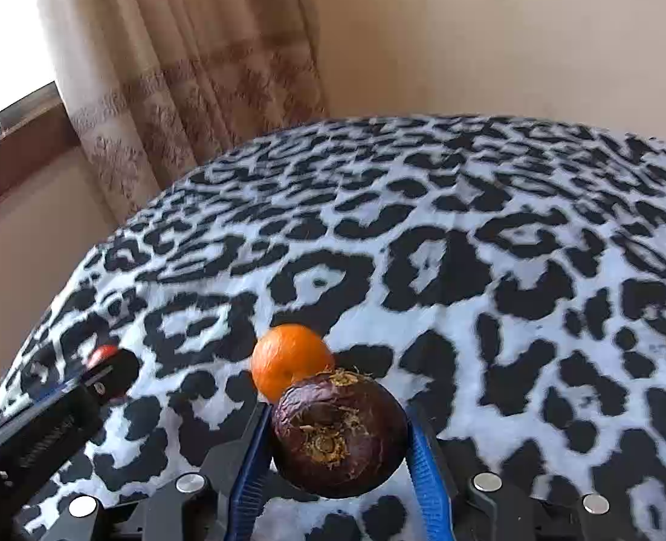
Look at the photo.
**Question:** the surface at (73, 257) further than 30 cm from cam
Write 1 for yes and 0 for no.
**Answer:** 1

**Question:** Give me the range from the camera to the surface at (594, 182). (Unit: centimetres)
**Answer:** 26.8

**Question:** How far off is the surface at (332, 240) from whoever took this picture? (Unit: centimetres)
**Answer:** 26.5

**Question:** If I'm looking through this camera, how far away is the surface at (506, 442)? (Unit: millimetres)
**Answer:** 136

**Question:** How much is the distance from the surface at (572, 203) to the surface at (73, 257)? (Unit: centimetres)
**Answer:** 84.5

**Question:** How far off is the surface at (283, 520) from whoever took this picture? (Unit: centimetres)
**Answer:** 13.1

